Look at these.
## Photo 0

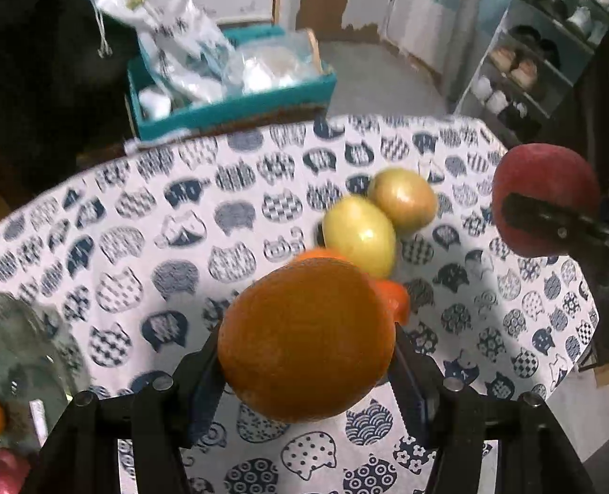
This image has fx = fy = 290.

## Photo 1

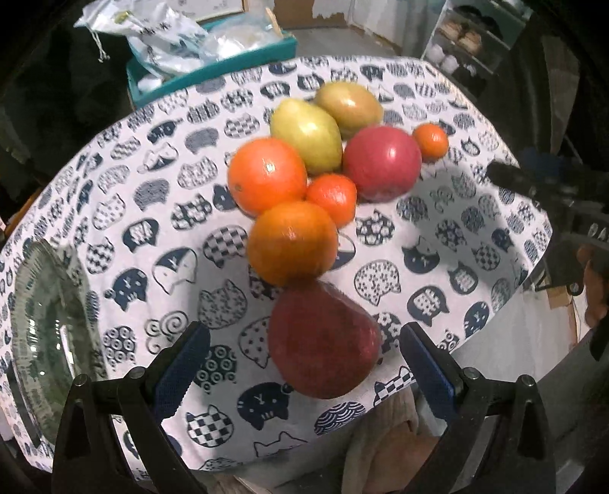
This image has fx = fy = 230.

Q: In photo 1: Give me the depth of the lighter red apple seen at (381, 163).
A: Measured from the camera, the lighter red apple seen at (381, 163) is 17.2 cm away.
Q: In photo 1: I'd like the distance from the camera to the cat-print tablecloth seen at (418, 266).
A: The distance from the camera to the cat-print tablecloth seen at (418, 266) is 19.5 cm.
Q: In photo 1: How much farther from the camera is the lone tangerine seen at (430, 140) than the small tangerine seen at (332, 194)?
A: Subtracting the depth of the small tangerine seen at (332, 194) from that of the lone tangerine seen at (430, 140) gives 3.9 cm.
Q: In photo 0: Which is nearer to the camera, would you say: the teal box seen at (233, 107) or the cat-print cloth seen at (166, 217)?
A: From the camera's viewpoint, the closer of the teal box seen at (233, 107) and the cat-print cloth seen at (166, 217) is the cat-print cloth.
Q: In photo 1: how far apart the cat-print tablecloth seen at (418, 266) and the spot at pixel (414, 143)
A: The segment joining the cat-print tablecloth seen at (418, 266) and the spot at pixel (414, 143) has a length of 11.3 cm.
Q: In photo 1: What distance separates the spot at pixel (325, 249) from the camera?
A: In camera coordinates, the spot at pixel (325, 249) has a depth of 15.2 cm.
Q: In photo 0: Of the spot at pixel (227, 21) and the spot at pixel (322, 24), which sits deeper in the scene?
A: Of the spot at pixel (227, 21) and the spot at pixel (322, 24), the more remote from the camera is the spot at pixel (322, 24).
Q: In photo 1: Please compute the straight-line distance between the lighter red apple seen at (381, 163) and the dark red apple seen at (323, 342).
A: The dark red apple seen at (323, 342) lies at a distance from the lighter red apple seen at (381, 163) of about 14.4 cm.
